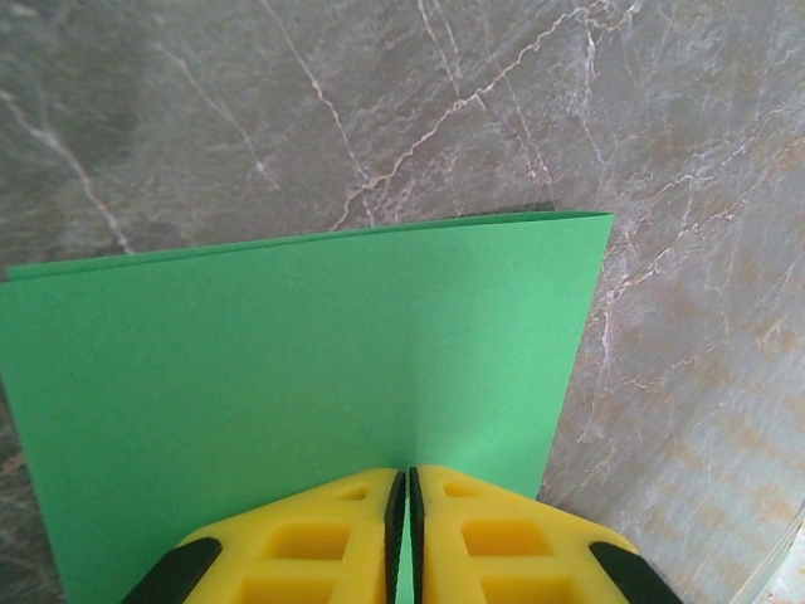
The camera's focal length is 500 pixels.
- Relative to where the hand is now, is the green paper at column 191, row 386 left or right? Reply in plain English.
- From the hand's current position, the green paper at column 191, row 386 is to the left.
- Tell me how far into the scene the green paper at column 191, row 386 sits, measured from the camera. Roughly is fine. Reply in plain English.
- The green paper at column 191, row 386 lies at roughly 6 cm from the camera.
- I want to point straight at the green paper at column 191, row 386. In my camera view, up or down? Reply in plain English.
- Judging by the wrist camera, the tool tip reaches alignment with the green paper at column 191, row 386 by moving up.
